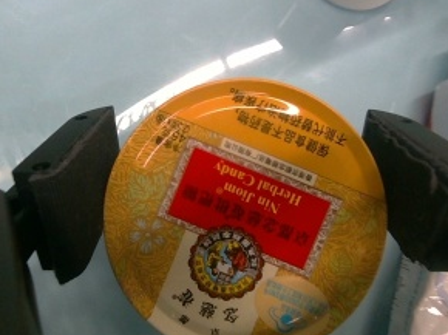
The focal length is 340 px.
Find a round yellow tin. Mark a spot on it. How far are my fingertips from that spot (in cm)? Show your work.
Where the fingertips would meet: at (231, 146), depth ≈ 10.8 cm
Round yellow tin: at (246, 210), depth ≈ 7.4 cm
Ahead = object depth - fingertip depth = 7.4 - 10.8 = -3.4 cm
Right of the fingertips ≈ 0.2 cm
Down from the fingertips ≈ 1.6 cm
Distance = sqrt(ahead^2 + right^2 + down^2) = sqrt((-3.4)^2 + 0.2^2 + 1.6^2) = 3.8 cm
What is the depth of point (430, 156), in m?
0.068
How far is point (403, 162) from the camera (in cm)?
7.4
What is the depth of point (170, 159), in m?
0.075
